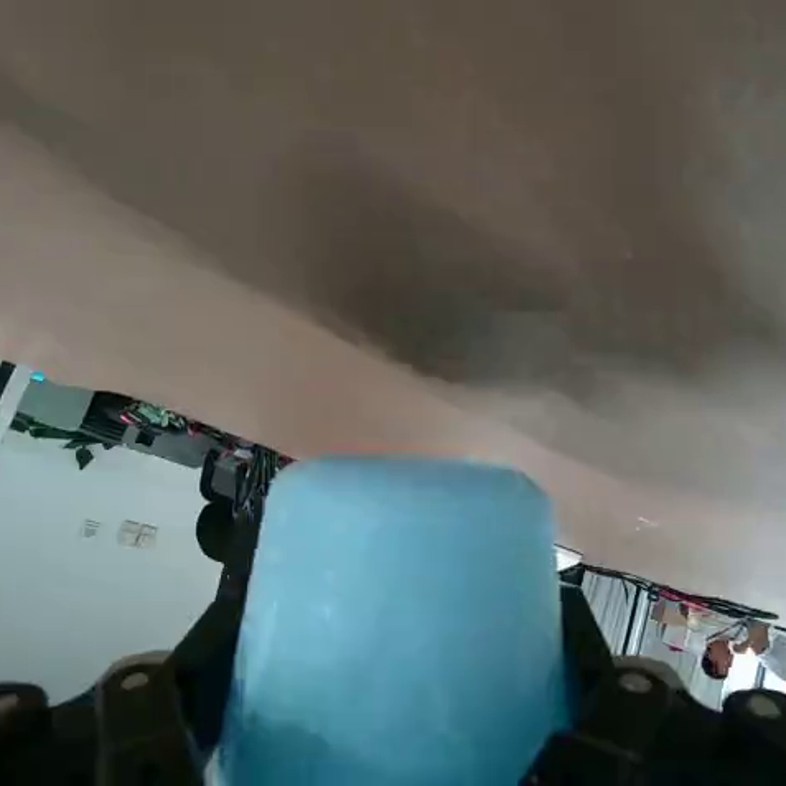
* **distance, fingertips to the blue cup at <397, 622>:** 6 centimeters
